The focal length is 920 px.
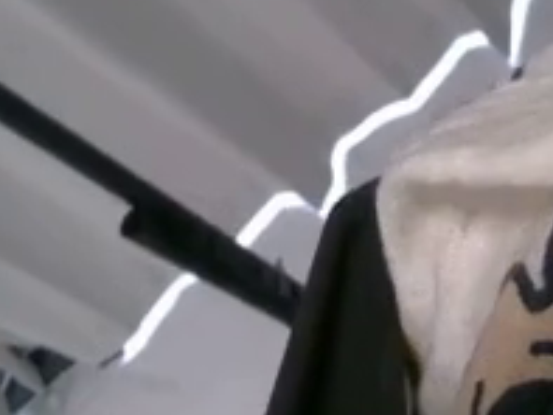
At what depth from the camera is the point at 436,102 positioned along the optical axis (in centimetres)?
156.9

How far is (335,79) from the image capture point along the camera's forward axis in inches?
62.39

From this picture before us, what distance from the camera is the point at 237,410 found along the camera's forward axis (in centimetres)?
155.2

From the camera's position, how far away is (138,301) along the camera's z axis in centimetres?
178.8

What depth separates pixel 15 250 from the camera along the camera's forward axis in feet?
5.27

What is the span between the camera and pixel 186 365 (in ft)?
5.54

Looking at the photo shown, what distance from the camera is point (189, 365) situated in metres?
1.68

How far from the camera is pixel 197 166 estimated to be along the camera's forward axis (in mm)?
1592

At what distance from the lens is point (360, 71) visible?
158.3cm
